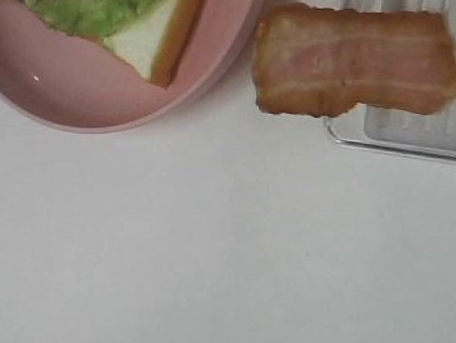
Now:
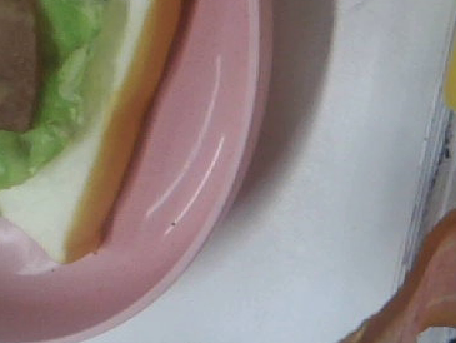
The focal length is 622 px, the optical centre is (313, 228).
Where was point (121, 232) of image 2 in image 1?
[183, 69]
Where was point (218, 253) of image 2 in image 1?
[242, 83]
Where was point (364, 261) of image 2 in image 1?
hidden
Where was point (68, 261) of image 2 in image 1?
[152, 80]
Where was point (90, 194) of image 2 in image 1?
[168, 33]
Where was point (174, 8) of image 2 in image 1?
out of view
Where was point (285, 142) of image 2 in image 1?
hidden
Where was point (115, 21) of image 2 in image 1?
out of view
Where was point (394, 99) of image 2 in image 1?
out of view
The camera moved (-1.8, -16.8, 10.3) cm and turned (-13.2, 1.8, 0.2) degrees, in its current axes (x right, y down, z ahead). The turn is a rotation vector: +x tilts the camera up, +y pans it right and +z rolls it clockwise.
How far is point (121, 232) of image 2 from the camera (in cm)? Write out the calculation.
Match in image 1: (183, 69)
Lens distortion: small
With the camera's turn undone = (183, 69) rotated by (13.2, -1.8, -0.2) degrees = (148, -98)
Parallax in y = -98 - 232 = -330 px
Pixels from centre = -98 - 228 = -326 px
Depth = (focal length * move down - pixels from centre * move ahead) / parallax = (622 * (-16.8) - (-326) * 10.3) / (-330) = (-10449.6 - (-3357.8)) / (-330) = -7091.8 / (-330) = 21.5 cm
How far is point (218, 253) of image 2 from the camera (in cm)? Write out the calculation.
Match in image 1: (242, 83)
Lens distortion: small
With the camera's turn undone = (242, 83) rotated by (13.2, -1.8, -0.2) degrees = (214, -80)
Parallax in y = -80 - 253 = -333 px
Pixels from centre = -80 - 228 = -308 px
Depth = (focal length * move down - pixels from centre * move ahead) / parallax = (622 * (-16.8) - (-308) * 10.3) / (-333) = (-10449.6 - (-3172.4)) / (-333) = -7277.2 / (-333) = 21.9 cm
